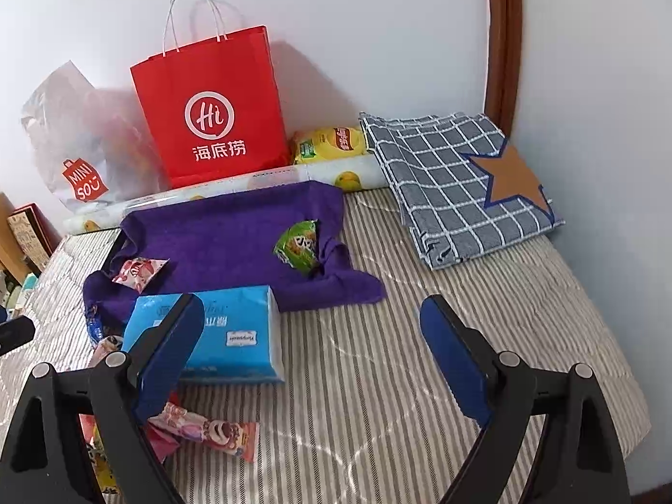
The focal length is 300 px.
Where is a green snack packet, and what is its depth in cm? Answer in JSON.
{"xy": [296, 246], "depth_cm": 32.4}
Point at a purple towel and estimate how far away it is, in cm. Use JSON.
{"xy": [218, 242], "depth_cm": 42.2}
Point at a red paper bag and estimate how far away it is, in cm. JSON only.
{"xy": [208, 95], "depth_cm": 41.4}
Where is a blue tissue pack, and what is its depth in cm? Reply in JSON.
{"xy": [240, 342], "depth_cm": 23.1}
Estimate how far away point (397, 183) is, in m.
0.393
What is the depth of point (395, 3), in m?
0.430
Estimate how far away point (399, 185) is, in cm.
39.0
